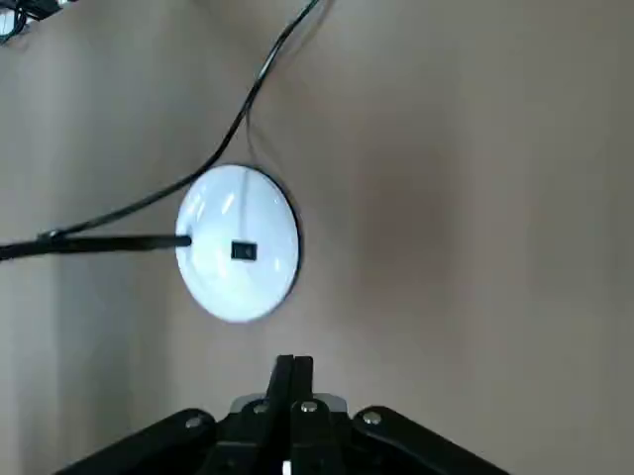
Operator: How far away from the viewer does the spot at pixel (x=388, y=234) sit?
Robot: It's roughly 0.274 m from the lens.
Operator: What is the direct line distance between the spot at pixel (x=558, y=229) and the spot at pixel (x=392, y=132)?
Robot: Best guess: 0.121 m.
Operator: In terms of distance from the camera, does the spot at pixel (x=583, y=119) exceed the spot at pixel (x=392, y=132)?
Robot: No.
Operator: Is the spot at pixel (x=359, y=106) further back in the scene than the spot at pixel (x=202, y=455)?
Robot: Yes.
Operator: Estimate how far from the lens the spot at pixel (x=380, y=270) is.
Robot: About 0.278 m from the camera.
